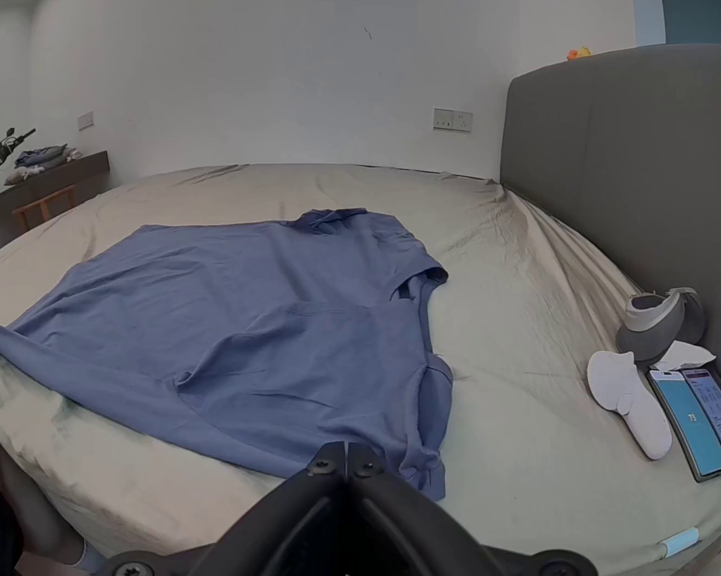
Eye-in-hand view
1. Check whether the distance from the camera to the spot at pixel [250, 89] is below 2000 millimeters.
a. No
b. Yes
b
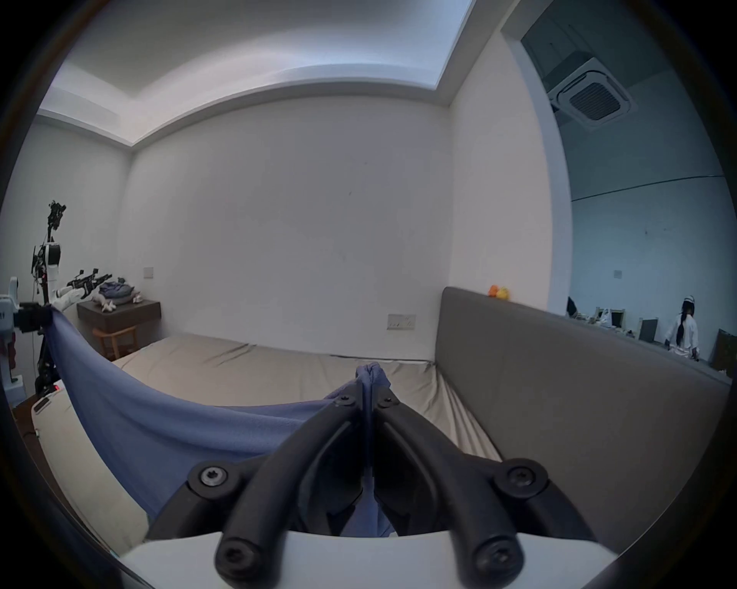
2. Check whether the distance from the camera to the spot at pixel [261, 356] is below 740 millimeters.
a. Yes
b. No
b
